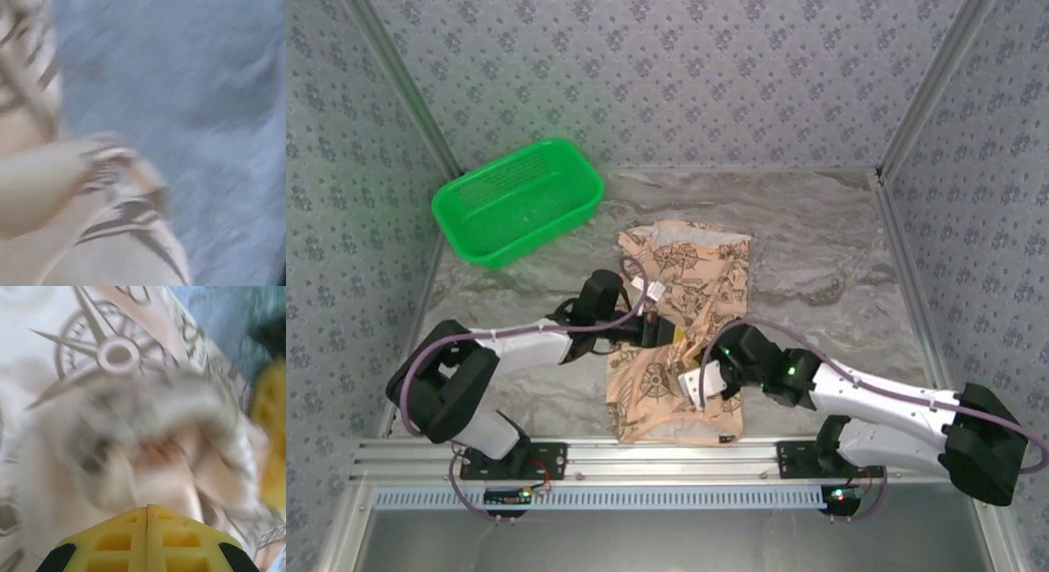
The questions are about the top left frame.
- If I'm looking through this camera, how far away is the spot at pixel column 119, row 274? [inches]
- 3.3 in.
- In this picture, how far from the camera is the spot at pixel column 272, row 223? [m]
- 0.387 m.
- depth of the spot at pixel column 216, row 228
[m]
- 0.320 m.
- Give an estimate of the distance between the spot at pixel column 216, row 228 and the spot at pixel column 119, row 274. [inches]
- 9.6 in.
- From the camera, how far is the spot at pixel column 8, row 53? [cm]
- 17.9 cm.
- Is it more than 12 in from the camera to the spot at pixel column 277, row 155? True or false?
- True.
